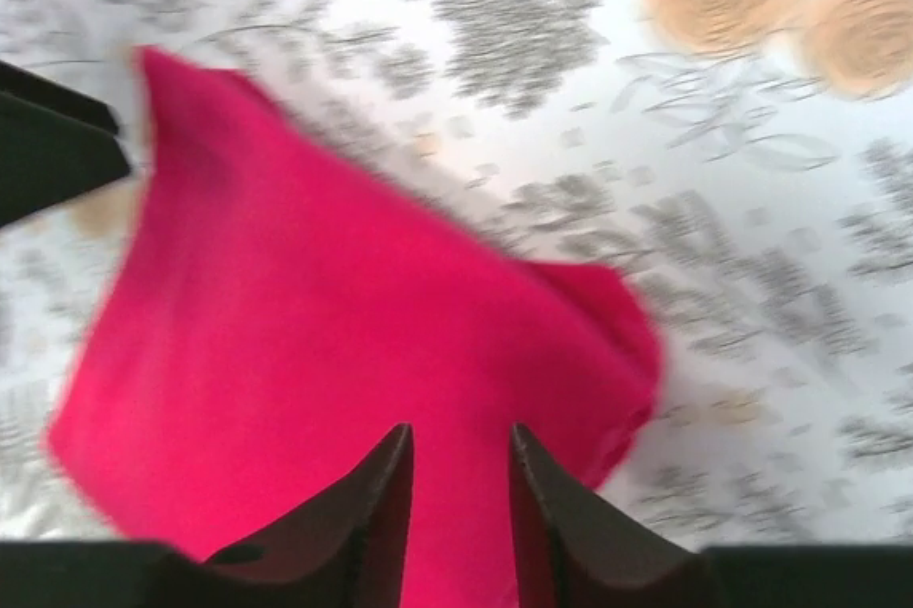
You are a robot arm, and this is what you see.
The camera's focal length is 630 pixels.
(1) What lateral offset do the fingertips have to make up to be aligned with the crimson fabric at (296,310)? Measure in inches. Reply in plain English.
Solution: Just about 2.3 in to the left.
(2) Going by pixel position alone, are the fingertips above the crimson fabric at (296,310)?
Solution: No.
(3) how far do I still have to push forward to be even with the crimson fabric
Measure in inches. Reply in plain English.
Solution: Around 2.9 in to go.
